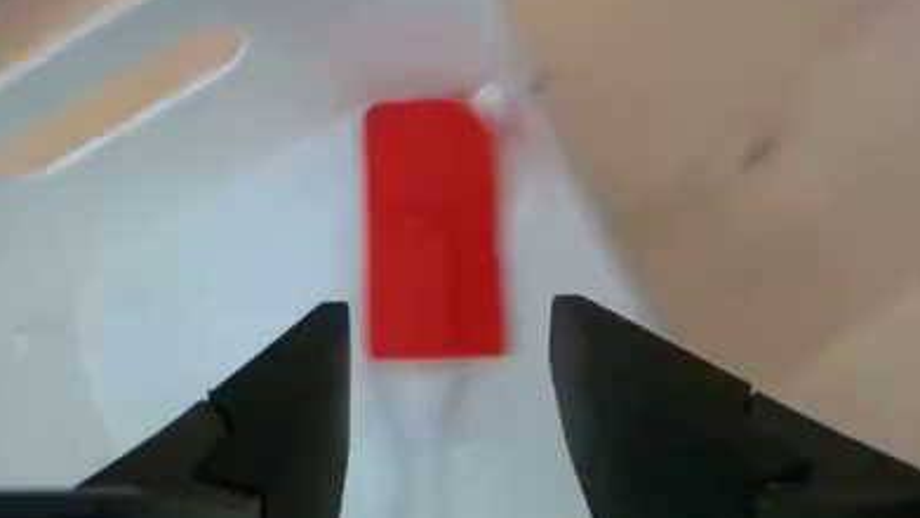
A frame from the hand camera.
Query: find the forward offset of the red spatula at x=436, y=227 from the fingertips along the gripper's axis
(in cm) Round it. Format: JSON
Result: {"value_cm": 7}
